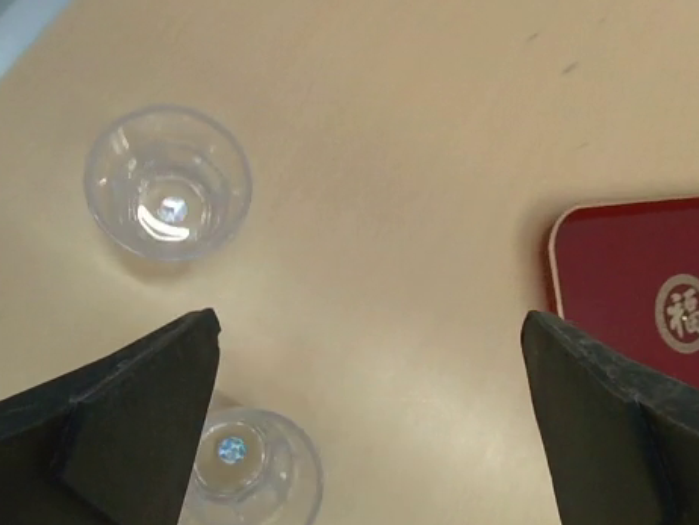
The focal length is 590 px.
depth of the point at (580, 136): 38.8 centimetres
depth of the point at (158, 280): 30.4 centimetres
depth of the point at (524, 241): 36.6 centimetres
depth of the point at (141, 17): 31.4 centimetres
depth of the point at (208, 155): 31.7 centimetres
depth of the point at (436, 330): 34.3 centimetres
